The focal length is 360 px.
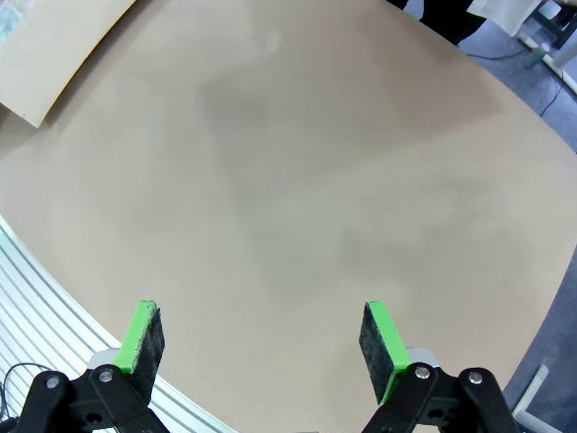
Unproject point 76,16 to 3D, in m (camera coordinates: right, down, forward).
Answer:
(-0.292, -0.276, 0.379)

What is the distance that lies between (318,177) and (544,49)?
1.72 metres

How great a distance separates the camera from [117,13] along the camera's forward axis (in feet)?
1.35

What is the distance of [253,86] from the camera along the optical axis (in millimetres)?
425

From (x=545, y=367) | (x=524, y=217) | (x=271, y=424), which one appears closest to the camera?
(x=271, y=424)

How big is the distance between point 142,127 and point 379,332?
0.40 metres

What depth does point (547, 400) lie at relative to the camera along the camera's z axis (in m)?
1.15

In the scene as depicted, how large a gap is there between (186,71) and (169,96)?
4.0 cm

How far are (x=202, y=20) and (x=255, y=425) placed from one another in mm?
527

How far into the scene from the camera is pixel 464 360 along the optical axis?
1.257 feet

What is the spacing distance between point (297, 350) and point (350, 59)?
36.7 centimetres

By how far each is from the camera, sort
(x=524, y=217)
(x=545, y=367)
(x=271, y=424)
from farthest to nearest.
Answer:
(x=545, y=367) > (x=524, y=217) > (x=271, y=424)

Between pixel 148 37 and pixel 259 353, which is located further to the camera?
pixel 148 37

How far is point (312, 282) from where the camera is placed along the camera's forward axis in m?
0.40

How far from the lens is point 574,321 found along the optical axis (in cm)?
120.1

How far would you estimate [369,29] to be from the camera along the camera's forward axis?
1.465 ft

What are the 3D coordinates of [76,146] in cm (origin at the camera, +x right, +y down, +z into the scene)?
(-28.3, -9.3, 41.6)

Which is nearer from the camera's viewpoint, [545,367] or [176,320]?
[176,320]

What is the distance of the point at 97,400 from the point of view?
7.9 centimetres

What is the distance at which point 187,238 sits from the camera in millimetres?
402

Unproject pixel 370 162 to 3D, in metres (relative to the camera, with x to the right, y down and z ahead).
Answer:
(0.097, -0.064, 0.416)

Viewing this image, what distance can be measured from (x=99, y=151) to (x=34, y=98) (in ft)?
0.42

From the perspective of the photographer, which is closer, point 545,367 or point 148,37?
point 148,37
